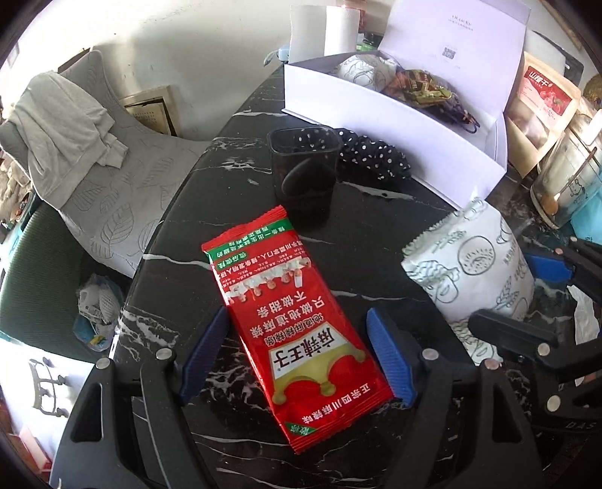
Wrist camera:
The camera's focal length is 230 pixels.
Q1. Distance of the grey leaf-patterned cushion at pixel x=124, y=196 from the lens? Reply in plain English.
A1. From the viewpoint of this photo, the grey leaf-patterned cushion at pixel x=124, y=196 is 517 millimeters away.

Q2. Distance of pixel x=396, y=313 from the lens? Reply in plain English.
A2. From the viewpoint of this photo, pixel x=396, y=313 is 123 millimeters away.

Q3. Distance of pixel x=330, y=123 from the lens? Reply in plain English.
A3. From the viewpoint of this photo, pixel x=330, y=123 is 204 millimeters away.

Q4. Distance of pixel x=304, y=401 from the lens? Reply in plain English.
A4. From the viewpoint of this photo, pixel x=304, y=401 is 92 millimeters away.

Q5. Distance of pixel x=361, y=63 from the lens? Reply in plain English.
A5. From the viewpoint of this photo, pixel x=361, y=63 is 181 millimeters away.

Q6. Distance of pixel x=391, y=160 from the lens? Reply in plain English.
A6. From the viewpoint of this photo, pixel x=391, y=160 is 159 millimeters away.

